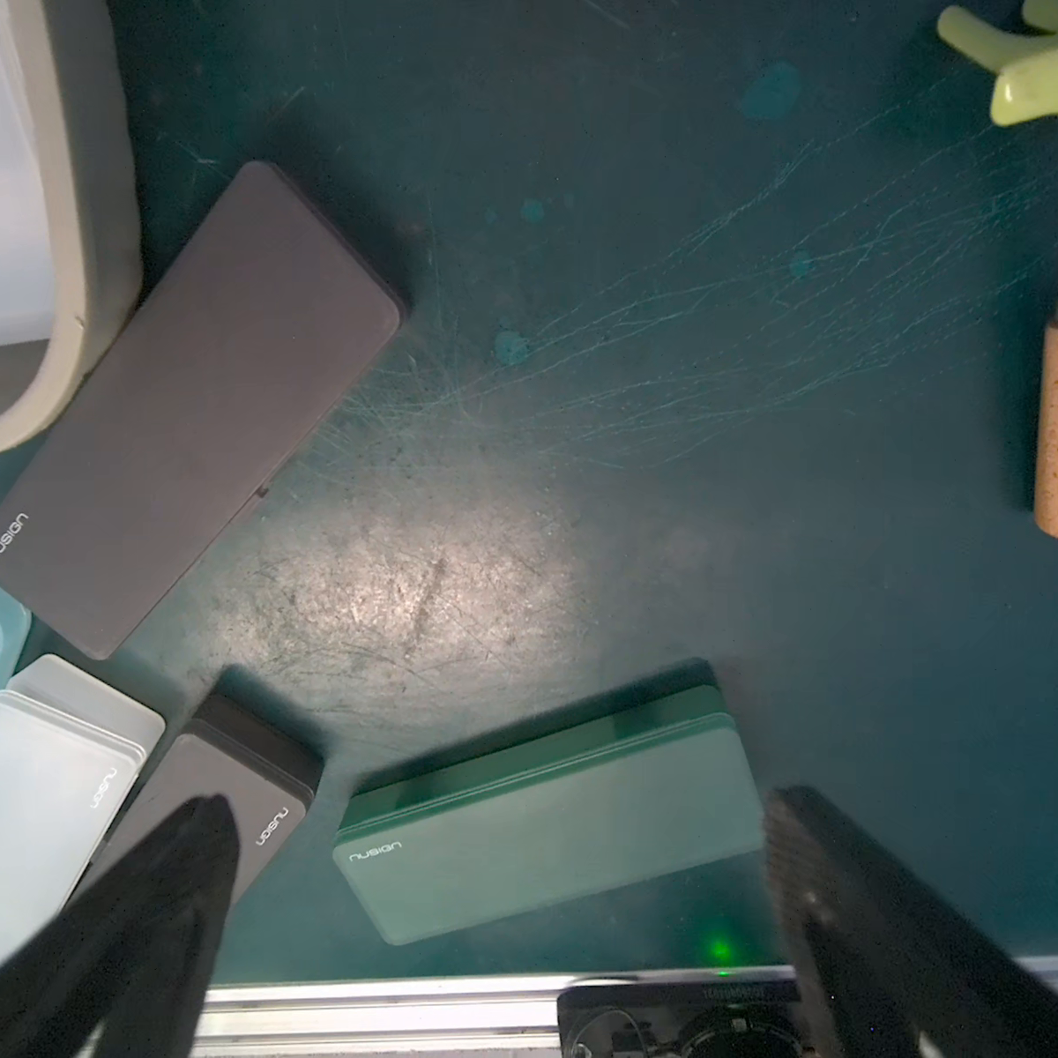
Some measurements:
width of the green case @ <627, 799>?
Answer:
77 mm.
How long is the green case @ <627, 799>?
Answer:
195 mm.
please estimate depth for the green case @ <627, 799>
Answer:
270 mm.
